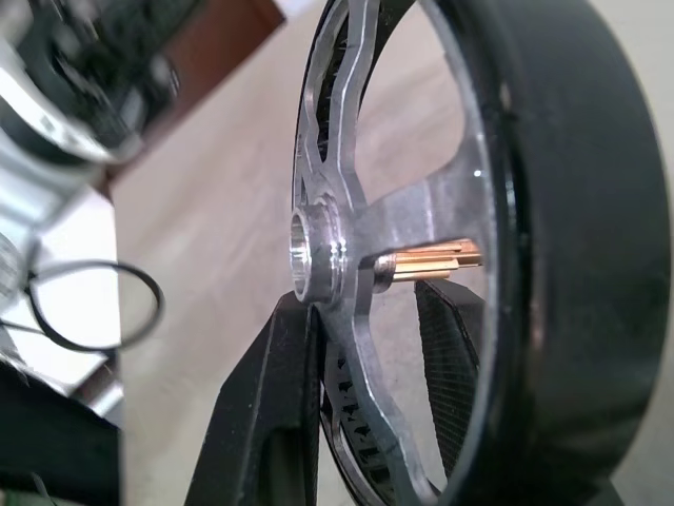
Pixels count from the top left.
Q1. Which is farther out, the point at (597, 37) or the point at (195, 377)?
A1. the point at (195, 377)

Q2. Give me the depth of the point at (278, 331).
A2. approximately 7.2 centimeters

Q3. Could you work out the distance between the point at (597, 37) and the point at (410, 440)?
A3. approximately 5.9 centimeters

Q4. Depth reading at the point at (410, 440)?
A4. approximately 6.6 centimeters

Q5. What's the depth of the point at (514, 390) in this frame?
A5. approximately 4.1 centimeters

